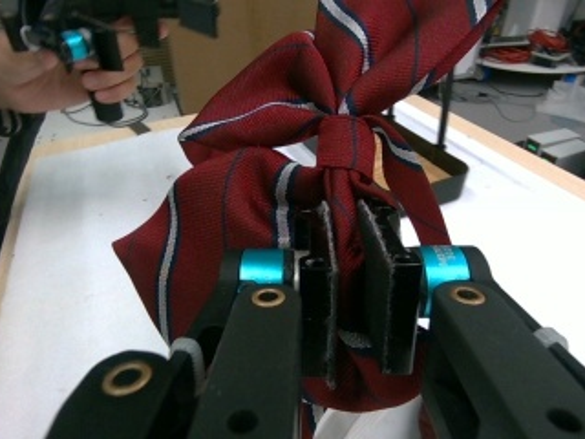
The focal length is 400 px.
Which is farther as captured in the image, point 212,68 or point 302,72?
point 212,68

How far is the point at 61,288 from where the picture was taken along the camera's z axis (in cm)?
31.4

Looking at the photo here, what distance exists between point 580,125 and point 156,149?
7.488 feet

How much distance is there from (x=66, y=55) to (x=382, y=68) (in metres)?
0.195

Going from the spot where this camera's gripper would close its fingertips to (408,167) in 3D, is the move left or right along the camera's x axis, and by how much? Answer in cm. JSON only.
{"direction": "right", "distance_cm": 2.5}

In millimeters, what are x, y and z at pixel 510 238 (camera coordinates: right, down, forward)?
(188, 17, 336)

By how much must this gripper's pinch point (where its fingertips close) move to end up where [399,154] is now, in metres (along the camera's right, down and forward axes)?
(0.023, -0.027, 0.014)

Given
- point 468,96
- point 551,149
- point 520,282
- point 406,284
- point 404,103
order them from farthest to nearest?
1. point 468,96
2. point 551,149
3. point 404,103
4. point 520,282
5. point 406,284

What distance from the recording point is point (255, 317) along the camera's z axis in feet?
0.206

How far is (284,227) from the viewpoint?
0.337 feet

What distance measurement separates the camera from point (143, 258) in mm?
126

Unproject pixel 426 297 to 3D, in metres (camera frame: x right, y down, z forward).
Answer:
(0.027, 0.016, 0.079)

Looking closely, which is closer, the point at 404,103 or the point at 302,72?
the point at 302,72

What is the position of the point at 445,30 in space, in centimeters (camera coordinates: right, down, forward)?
(4.2, -5.2, 10.6)

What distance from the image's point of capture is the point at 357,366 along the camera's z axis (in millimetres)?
93

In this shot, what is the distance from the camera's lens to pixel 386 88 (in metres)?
0.111

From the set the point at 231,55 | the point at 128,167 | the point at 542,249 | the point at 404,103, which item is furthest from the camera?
the point at 231,55

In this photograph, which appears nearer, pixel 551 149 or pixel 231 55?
pixel 551 149

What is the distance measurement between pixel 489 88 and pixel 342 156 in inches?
110.08

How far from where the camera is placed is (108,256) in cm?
34.2

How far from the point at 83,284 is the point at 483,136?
493 mm

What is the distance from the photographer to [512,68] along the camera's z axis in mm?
2373

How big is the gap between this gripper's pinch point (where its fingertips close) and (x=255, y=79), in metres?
0.058

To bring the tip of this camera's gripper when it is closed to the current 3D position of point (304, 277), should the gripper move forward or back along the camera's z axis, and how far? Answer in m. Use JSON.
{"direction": "back", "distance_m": 0.032}

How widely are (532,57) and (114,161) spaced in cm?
274.6

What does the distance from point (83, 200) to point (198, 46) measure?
157.0cm

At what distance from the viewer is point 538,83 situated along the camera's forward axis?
2516 millimetres
